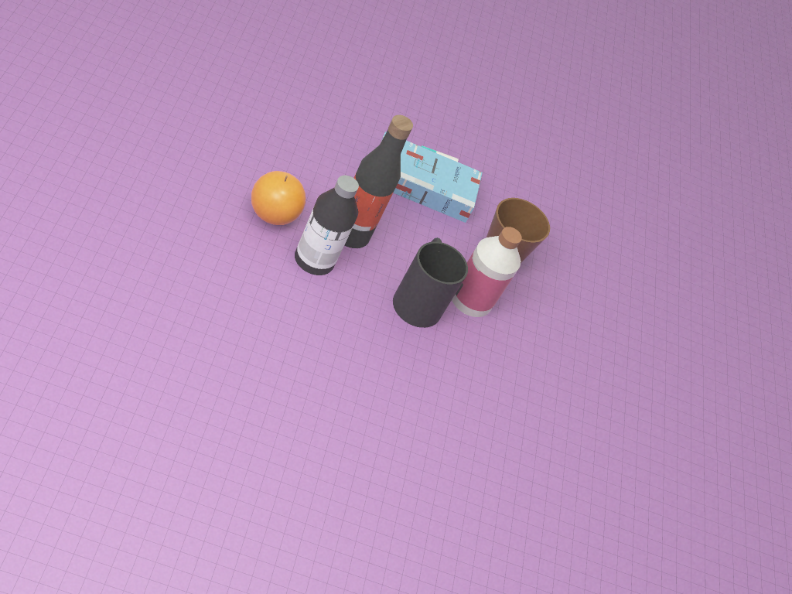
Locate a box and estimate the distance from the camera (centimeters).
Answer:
(438,182), 172.4 centimeters

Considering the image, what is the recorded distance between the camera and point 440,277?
1.590m

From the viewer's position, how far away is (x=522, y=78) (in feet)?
6.690

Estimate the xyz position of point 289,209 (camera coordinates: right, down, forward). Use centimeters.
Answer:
(-15.1, -12.4, 155.8)

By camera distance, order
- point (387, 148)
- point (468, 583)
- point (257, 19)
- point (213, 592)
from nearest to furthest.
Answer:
point (213, 592)
point (468, 583)
point (387, 148)
point (257, 19)

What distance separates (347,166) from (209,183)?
0.771ft

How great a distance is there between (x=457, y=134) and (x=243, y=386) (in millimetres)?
677

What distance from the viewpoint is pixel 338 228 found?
1495mm

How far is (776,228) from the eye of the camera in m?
2.019

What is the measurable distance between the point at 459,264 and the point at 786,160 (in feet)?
3.123

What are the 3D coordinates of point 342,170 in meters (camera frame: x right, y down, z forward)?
(-0.085, -0.199, 1.722)

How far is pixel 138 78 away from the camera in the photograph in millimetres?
1694

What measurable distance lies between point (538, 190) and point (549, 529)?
2.107 feet

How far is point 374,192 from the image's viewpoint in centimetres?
153.7

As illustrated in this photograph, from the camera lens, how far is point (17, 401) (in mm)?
1291

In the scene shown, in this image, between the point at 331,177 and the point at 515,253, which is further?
the point at 331,177

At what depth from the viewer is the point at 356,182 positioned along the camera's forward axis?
4.846 feet

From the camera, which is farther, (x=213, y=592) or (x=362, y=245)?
(x=362, y=245)
